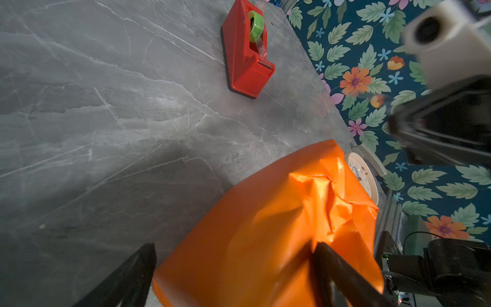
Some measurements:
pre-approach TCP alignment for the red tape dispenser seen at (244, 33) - Right by 19 millimeters, up by 129 millimeters.
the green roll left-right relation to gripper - Right.
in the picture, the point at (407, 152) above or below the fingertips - Above.
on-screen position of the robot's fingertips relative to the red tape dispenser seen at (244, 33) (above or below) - Below.
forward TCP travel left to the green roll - 295 millimeters.
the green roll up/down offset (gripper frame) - Up by 151 millimeters.
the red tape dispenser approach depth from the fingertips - 278 millimeters.
